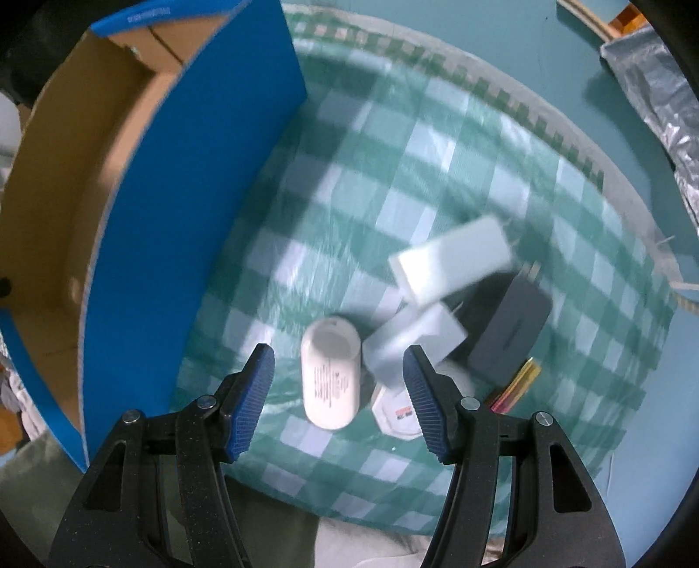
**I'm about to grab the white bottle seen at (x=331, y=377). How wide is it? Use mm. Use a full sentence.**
The white bottle seen at (x=331, y=377) is approximately 35mm in width.

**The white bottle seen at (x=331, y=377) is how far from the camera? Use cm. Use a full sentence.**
The range from the camera to the white bottle seen at (x=331, y=377) is 15.1cm.

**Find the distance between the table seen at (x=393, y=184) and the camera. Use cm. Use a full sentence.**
Looking through the camera, the table seen at (x=393, y=184) is about 16.7cm away.

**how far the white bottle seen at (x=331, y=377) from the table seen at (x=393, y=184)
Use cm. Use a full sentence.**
The distance of the white bottle seen at (x=331, y=377) from the table seen at (x=393, y=184) is about 12.8cm.

